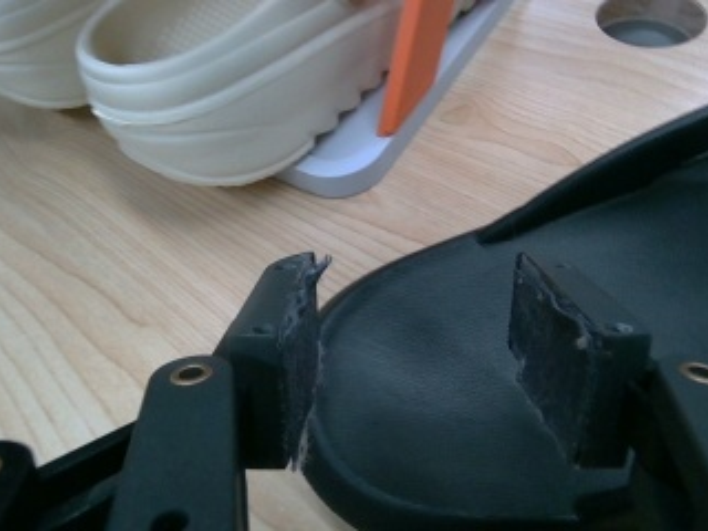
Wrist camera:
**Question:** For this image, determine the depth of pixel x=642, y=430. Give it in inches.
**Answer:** 2.6 inches

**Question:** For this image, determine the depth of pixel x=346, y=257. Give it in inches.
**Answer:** 7.3 inches

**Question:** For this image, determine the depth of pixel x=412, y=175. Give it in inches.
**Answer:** 7.9 inches

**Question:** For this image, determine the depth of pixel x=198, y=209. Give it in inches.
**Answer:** 8.4 inches

